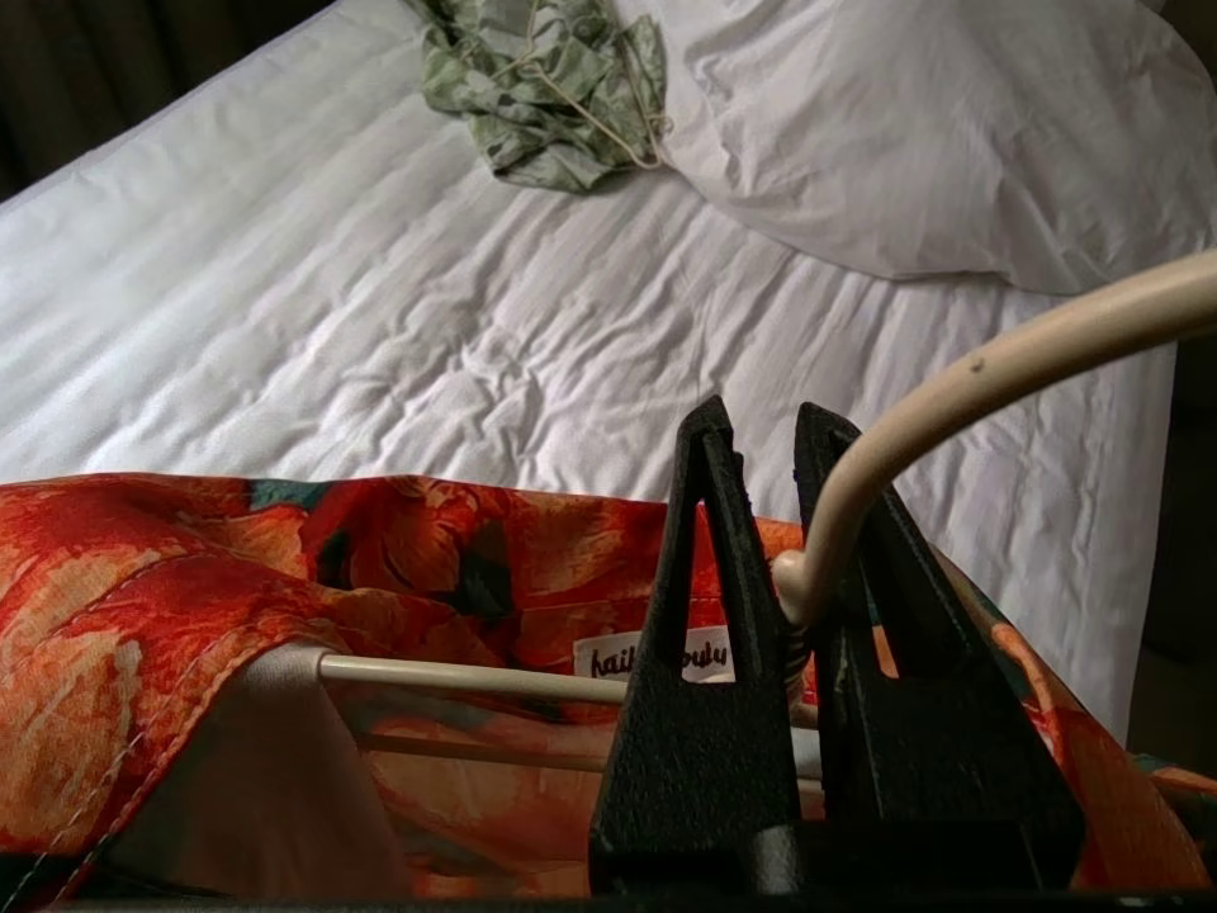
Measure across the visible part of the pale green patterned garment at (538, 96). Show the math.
Real span: about 28.3 cm
Edge pixels: (425, 96), (662, 96)
Span in the image = 662 - 425 = 237 px
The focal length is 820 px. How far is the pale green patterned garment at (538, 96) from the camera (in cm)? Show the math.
Depth = focal length * real span / span in the image = 820 * 28.3 / 237 = 97.9 cm
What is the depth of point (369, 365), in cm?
76.6
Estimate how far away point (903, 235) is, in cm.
91.8
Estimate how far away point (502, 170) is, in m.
0.94
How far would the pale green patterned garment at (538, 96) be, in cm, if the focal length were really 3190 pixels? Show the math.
Depth = focal length * real span / span in the image = 3190 * 28.3 / 237 = 380.9 cm
